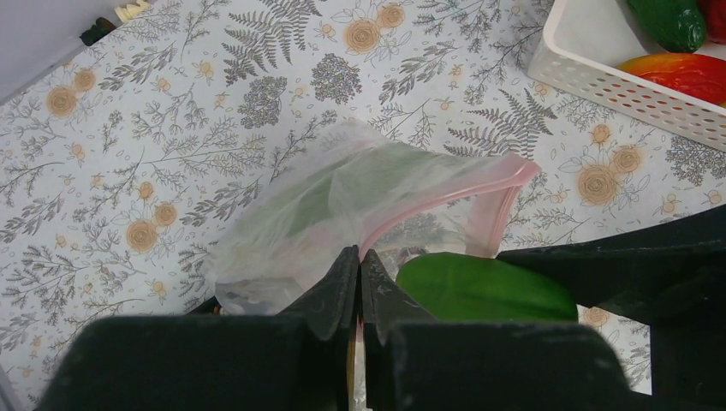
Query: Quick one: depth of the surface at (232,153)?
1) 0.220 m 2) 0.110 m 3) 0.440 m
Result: 3
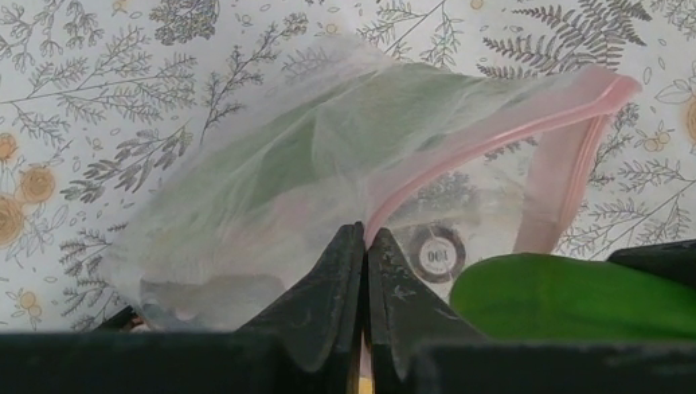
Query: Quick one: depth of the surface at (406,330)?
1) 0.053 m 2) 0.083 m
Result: 2
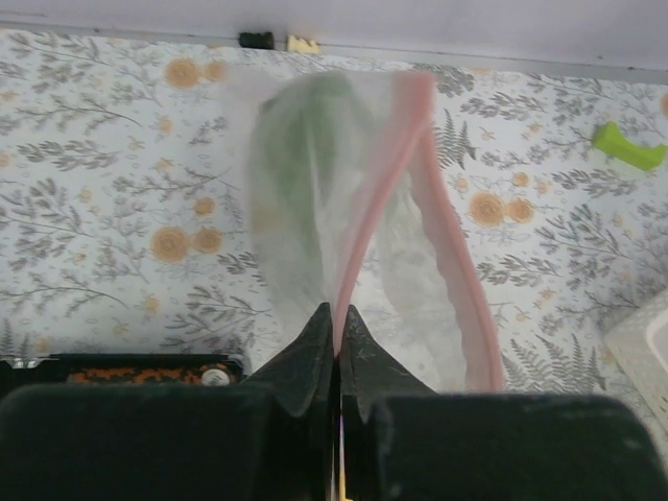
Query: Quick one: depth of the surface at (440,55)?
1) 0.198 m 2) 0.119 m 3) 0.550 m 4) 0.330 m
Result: 3
